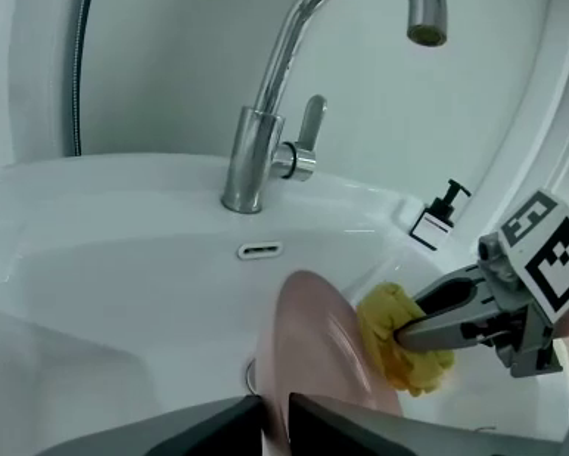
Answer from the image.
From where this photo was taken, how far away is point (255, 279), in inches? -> 9.7 inches
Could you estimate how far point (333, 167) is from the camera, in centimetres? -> 51.7 centimetres
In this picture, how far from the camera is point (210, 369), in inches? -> 8.1 inches
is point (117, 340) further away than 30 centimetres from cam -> no
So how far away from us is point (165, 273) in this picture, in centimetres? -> 18.7 centimetres
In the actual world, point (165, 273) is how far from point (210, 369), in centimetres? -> 12.1 centimetres
